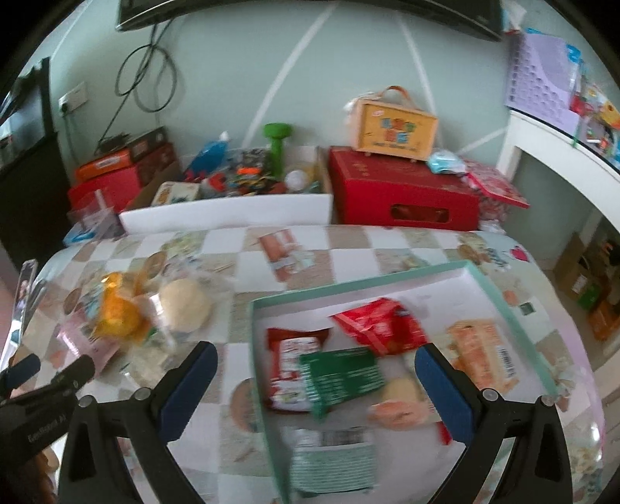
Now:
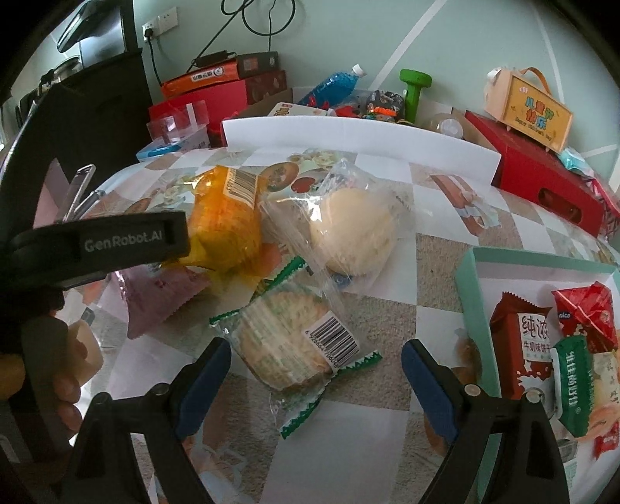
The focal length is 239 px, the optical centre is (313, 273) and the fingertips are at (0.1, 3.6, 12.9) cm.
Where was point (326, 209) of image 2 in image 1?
[162, 299]
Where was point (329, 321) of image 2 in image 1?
[165, 359]
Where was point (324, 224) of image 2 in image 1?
[162, 308]
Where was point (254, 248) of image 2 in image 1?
[135, 324]
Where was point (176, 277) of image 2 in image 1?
[103, 345]
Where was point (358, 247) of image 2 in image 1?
[179, 318]
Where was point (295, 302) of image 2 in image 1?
[151, 352]
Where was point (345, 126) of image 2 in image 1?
[200, 209]
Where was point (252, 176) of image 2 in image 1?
[132, 275]
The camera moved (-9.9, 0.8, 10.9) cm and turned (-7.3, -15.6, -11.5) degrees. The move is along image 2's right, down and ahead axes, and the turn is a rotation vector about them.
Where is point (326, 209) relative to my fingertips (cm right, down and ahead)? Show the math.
In image 1: (162, 299)
Lens distortion: too large to triangulate
Depth by eye ≈ 13.1 cm
Right of the camera = (x - centre x) × depth / focal length = (326 - 313) × 13.1 / 239 = 0.7 cm
Down from the camera = (y - centre y) × depth / focal length = (209 - 273) × 13.1 / 239 = -3.5 cm
Offset = (right, down, depth) - fingertips = (0.7, -3.5, 13.1) - (0.1, 3.6, 12.9) = (0.6, -7.1, 0.2) cm
Between the fingers? no
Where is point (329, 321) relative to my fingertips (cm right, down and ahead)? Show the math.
In image 1: (165, 359)
Lens distortion: too large to triangulate
Depth by eye ≈ 11.2 cm
Right of the camera = (x - centre x) × depth / focal length = (329 - 313) × 11.2 / 239 = 0.7 cm
Down from the camera = (y - centre y) × depth / focal length = (321 - 273) × 11.2 / 239 = 2.2 cm
Offset = (right, down, depth) - fingertips = (0.7, 2.2, 11.2) - (0.1, 3.6, 12.9) = (0.6, -1.4, -1.7) cm
Between the fingers? maybe
